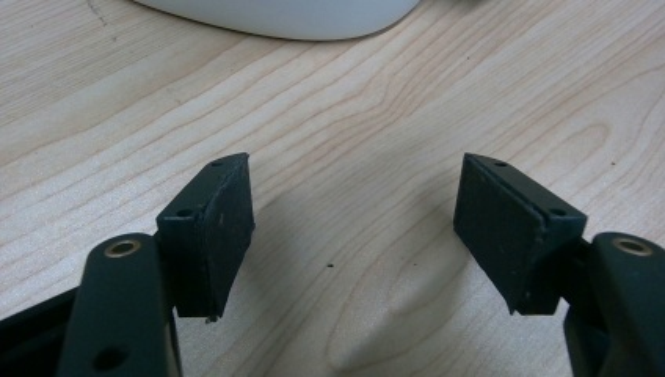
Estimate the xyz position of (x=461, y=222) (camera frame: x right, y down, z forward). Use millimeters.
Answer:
(37, 10, 97)

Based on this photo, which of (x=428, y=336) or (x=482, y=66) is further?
(x=482, y=66)

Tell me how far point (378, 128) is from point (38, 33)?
0.476 feet

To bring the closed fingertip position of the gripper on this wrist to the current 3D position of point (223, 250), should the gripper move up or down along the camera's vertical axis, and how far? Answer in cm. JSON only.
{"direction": "down", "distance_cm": 1.9}

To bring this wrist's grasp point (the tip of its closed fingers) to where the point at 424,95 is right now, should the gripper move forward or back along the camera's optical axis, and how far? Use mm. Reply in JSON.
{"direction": "forward", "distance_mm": 21}

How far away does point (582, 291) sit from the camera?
0.06 m

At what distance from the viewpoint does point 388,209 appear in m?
0.11

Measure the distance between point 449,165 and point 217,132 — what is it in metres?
0.08

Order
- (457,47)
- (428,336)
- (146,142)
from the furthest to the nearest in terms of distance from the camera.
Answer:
(457,47), (146,142), (428,336)

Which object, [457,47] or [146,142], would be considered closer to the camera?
[146,142]

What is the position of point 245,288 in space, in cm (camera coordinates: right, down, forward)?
(-2.5, 2.9, 9.8)

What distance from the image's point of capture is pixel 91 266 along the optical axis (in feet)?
0.20

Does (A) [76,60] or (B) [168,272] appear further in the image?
(A) [76,60]

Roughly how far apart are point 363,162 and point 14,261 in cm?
11.0

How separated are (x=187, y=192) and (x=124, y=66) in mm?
92

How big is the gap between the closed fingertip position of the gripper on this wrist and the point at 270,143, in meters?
0.03

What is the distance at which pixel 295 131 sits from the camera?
0.12 meters

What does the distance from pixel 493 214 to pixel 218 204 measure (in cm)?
6.2

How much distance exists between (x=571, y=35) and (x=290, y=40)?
0.392ft

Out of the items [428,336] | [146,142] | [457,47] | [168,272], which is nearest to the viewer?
[168,272]

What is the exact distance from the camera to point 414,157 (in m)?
0.12

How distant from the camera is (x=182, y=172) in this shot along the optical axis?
0.11 metres

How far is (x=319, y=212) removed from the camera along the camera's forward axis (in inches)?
4.25

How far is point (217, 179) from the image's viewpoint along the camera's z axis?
79 mm

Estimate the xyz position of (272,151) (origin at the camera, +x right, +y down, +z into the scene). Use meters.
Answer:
(-0.021, -0.013, 0.117)

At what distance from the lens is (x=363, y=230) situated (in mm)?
106

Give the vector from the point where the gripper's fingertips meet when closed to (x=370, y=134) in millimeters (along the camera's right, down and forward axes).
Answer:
(9, -15, 13)
